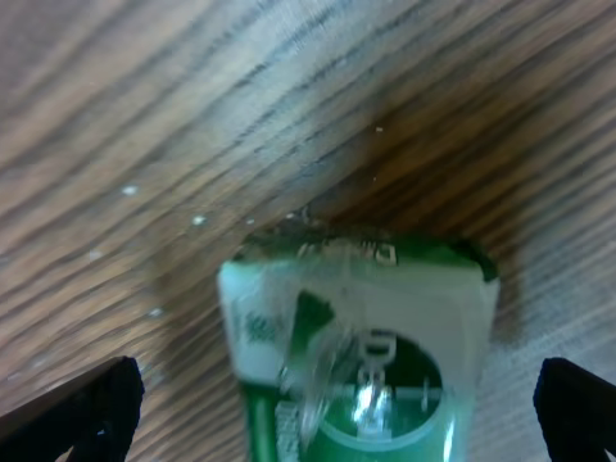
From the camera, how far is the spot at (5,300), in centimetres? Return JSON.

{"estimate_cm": 12.4}

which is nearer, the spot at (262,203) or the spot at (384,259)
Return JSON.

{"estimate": "spot at (384,259)"}

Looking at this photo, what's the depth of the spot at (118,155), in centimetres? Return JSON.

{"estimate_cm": 10.6}

